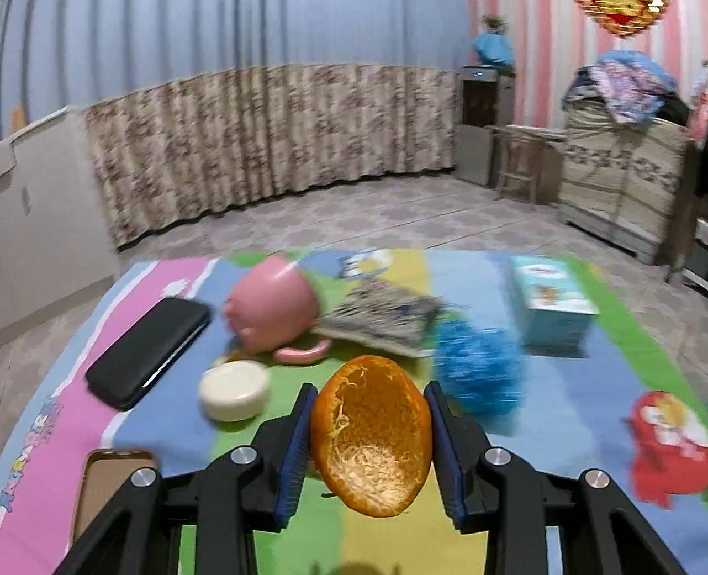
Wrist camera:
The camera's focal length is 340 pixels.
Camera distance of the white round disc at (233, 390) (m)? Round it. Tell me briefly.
Somewhere near 0.24 meters.
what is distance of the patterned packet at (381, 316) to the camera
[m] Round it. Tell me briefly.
About 0.31 meters from the camera.
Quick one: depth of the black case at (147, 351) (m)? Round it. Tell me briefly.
0.29 meters or so.
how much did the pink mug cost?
can't tell from the photo.
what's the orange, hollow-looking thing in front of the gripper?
it looks like a piece of orange peel with its pale inside showing.
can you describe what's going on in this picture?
a two-fingered gripper is over a colorful striped table with a piece of peel between its fingers, and a pink mug, a blue box, some crumpled blue plastic and other small things sit around it in a room with curtains.
